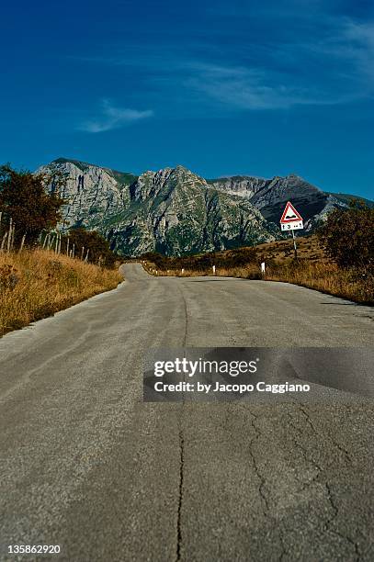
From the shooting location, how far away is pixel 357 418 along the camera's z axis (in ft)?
9.42

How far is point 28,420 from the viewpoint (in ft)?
10.2

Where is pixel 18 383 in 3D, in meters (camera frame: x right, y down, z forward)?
(-1.63, 0.99, 4.06)

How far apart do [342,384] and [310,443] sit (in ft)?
3.80

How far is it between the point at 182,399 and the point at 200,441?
0.75 m

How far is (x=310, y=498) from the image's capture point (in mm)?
1988

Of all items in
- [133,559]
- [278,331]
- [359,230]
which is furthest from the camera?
[359,230]

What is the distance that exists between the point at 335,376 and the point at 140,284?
61.1ft

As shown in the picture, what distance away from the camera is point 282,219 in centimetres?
1903

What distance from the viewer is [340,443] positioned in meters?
2.51

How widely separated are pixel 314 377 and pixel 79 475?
2.25 m

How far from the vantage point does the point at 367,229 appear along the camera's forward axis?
15461mm

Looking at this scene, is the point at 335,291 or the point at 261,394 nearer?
the point at 261,394

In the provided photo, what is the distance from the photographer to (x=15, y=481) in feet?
7.39

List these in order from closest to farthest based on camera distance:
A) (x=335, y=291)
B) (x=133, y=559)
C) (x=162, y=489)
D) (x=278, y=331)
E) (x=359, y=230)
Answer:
(x=133, y=559), (x=162, y=489), (x=278, y=331), (x=335, y=291), (x=359, y=230)

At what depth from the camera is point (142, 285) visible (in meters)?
20.6

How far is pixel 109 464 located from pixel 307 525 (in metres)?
1.13

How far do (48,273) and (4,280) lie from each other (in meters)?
4.33

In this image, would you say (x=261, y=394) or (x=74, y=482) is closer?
(x=74, y=482)

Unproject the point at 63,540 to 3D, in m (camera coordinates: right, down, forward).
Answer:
(-0.52, 1.10, 1.78)

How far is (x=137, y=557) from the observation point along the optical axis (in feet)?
5.42

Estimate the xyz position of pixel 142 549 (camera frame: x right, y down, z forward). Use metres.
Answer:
(-0.18, 1.09, 1.70)

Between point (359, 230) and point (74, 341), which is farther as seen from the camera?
point (359, 230)
